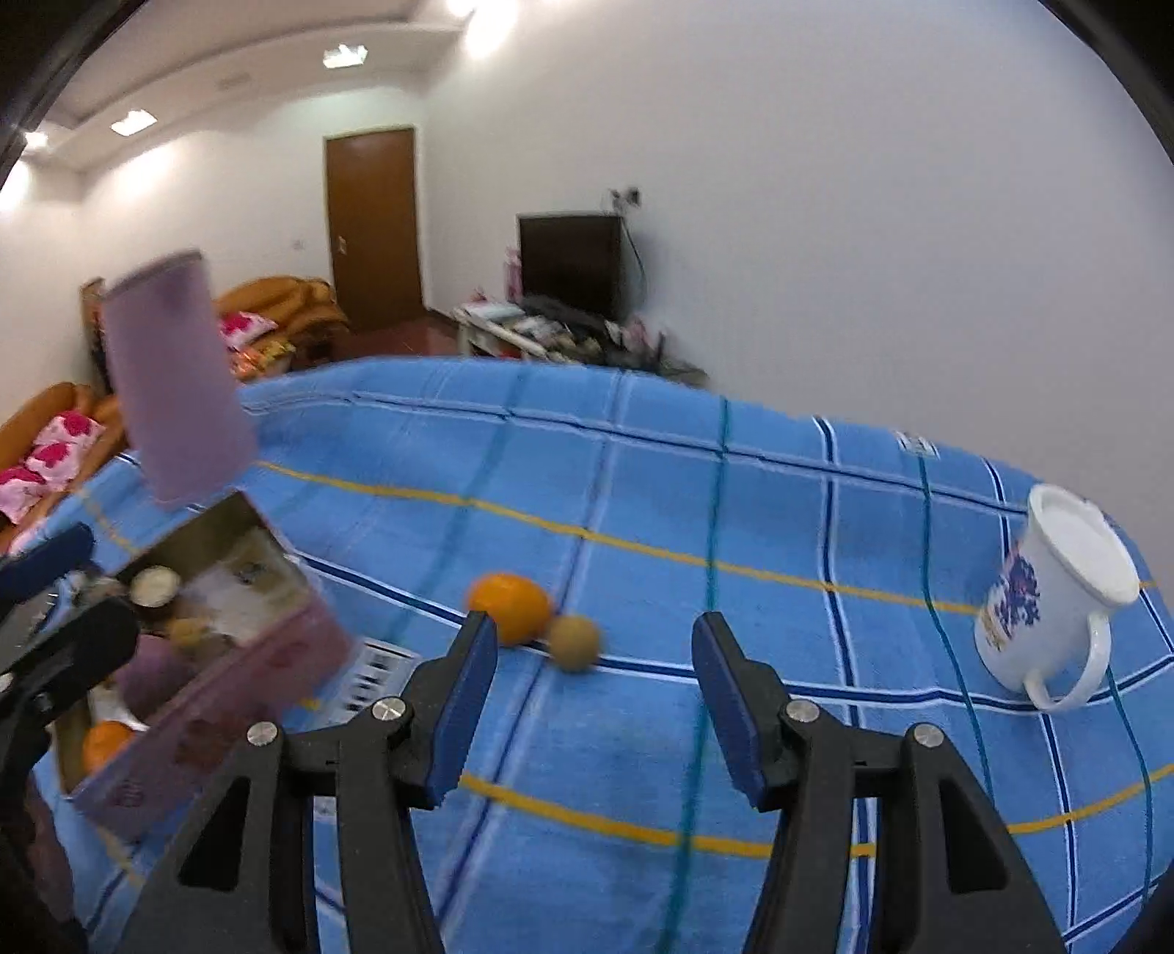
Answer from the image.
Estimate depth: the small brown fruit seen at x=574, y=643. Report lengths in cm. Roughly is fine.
~19 cm.

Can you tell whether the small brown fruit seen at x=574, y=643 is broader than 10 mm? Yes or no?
Yes.

